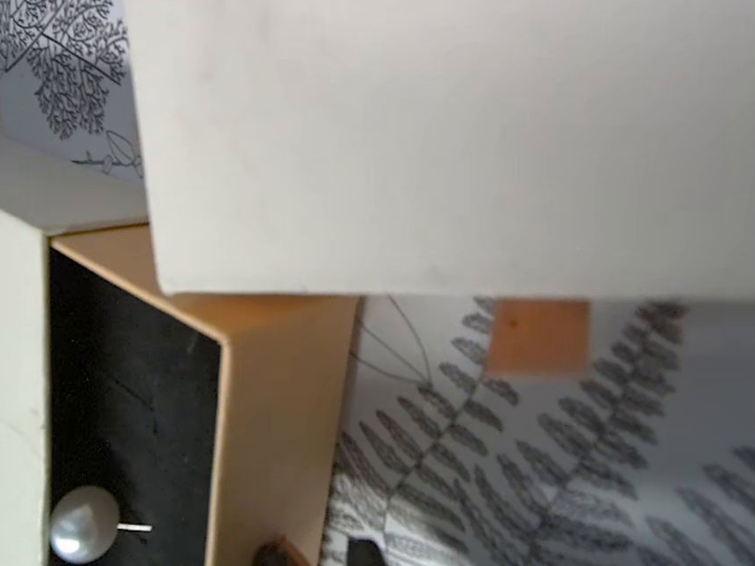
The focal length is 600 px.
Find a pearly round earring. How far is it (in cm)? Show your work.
Pixel: (86, 525)
Edges: (75, 488), (107, 549)
Span in pixels = sqrt((107 - 75)**2 + (549 - 488)**2) = 69 px
True span ~ 1.4 cm
Distance = focal length * true span / span in pixels = 600 * 1.4 / 69 = 12.2 cm
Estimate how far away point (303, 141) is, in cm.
6.4
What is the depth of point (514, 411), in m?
0.09
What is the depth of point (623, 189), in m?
0.05
